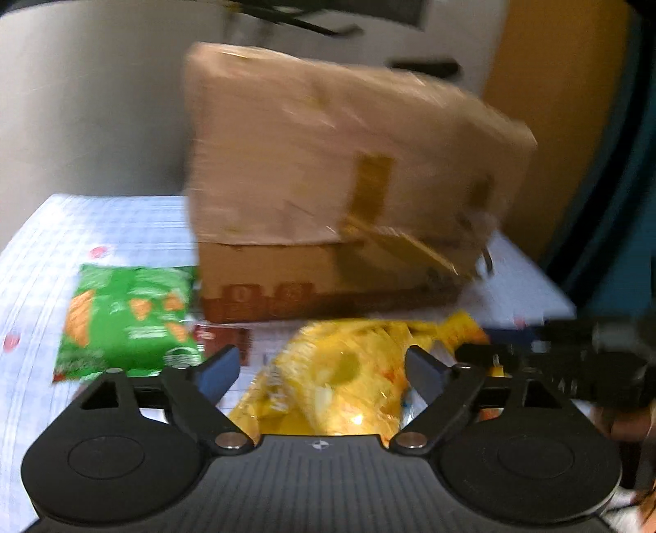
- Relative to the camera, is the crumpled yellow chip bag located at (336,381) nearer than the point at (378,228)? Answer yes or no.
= Yes.
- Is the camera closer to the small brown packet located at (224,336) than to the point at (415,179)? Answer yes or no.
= No.
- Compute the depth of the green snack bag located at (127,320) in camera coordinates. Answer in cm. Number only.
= 18.2
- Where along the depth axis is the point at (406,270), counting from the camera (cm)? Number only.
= 28.3
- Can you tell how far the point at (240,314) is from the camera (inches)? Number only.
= 10.4
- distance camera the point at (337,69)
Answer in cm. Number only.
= 14.7
